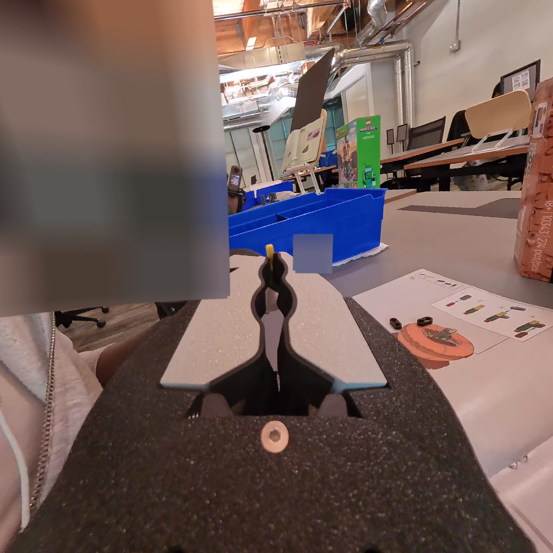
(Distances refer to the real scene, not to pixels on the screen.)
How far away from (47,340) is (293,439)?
0.716ft

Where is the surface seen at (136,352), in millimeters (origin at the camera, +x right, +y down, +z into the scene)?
(-43, 23, 71)

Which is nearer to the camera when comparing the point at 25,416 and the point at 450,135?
the point at 25,416

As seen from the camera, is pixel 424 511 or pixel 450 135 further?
pixel 450 135

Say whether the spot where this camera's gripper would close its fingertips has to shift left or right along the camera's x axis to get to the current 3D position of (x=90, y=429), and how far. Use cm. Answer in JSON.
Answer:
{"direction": "left", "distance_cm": 4.2}

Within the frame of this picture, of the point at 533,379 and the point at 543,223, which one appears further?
the point at 543,223

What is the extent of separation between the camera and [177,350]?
0.07 metres

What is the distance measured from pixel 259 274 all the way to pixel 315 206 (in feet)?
1.67

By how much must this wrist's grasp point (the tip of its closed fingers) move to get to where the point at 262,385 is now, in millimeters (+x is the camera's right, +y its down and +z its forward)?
(-11, 107, 61)

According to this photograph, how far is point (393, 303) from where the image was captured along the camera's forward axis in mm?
276

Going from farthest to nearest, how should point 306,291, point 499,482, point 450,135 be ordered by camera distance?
point 450,135
point 499,482
point 306,291

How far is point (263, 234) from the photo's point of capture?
350 mm

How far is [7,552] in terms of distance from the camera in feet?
0.13

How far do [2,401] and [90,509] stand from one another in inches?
6.85

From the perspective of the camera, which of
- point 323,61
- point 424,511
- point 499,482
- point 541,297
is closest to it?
point 424,511

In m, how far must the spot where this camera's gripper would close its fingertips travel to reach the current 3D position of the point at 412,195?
0.82

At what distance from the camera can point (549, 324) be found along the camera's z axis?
194 millimetres

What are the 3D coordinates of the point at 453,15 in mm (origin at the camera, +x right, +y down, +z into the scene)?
(2901, -4277, 3809)

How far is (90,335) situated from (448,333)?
8.531 feet

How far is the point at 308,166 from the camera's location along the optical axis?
1072 mm

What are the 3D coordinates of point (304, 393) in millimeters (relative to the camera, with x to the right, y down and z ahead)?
(9, 37, 74)

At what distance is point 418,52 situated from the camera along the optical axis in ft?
14.57

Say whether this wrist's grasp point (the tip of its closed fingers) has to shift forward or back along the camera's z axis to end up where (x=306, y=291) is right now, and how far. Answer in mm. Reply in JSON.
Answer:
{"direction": "back", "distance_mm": 46}

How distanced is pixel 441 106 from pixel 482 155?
4.18 meters

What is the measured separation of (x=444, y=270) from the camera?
31.3 cm

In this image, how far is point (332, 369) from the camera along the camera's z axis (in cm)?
6.7

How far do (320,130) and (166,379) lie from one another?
1.15 metres
